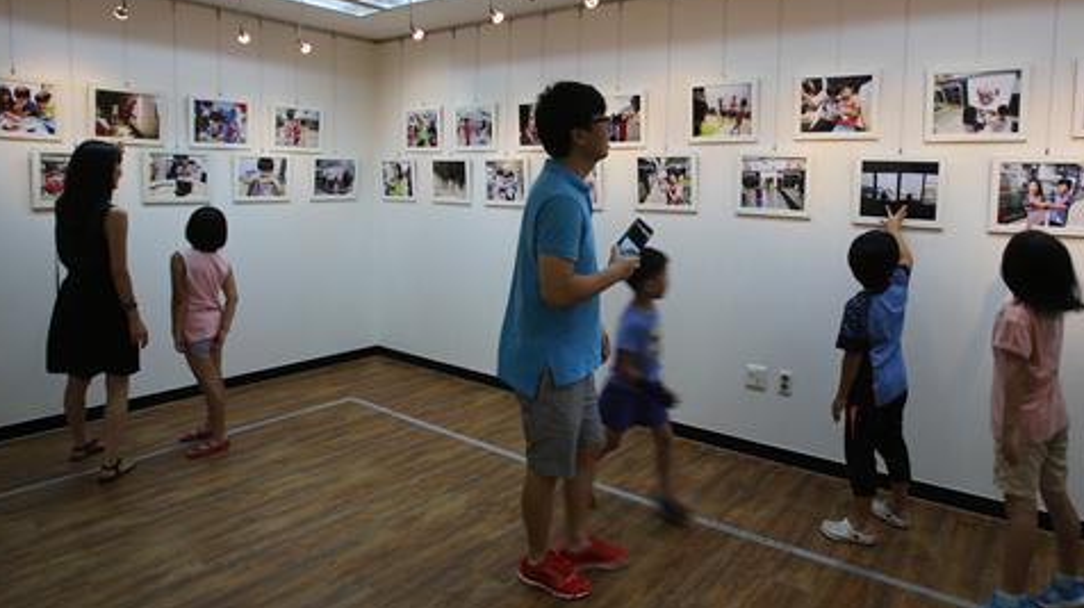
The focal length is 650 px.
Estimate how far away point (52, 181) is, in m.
4.113
